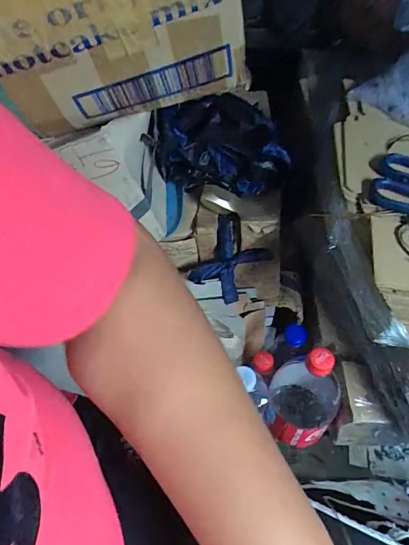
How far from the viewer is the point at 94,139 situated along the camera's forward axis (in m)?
0.40

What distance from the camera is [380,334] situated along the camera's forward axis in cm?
36.5

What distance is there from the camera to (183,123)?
507 mm

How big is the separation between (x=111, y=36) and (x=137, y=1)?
35 millimetres

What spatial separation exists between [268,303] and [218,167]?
216 millimetres

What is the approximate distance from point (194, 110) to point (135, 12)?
0.599ft

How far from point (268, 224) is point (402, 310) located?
20.0 cm

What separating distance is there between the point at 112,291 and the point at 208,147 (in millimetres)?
335

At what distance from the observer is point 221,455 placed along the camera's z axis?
0.20 meters

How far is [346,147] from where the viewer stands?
0.46 metres

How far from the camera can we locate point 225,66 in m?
0.41

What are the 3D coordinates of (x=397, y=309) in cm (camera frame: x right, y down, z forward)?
(16.6, 3.1, 35.5)

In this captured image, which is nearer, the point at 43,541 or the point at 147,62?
the point at 43,541

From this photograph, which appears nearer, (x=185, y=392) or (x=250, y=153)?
(x=185, y=392)

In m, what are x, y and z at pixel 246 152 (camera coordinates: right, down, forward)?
(0.052, -0.149, 0.513)

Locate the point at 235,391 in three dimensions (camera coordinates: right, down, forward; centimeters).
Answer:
(1.6, 6.2, 21.7)

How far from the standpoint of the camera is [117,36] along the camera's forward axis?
35.1 centimetres

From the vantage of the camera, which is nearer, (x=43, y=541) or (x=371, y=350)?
(x=43, y=541)

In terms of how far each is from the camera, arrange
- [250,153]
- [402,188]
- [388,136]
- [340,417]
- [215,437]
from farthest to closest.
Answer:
[340,417] > [250,153] > [388,136] > [402,188] > [215,437]

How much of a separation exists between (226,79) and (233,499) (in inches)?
15.03

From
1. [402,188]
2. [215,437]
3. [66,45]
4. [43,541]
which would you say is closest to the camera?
[43,541]

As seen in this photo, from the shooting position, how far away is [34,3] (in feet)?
1.04

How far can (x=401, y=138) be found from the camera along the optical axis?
46.4 centimetres
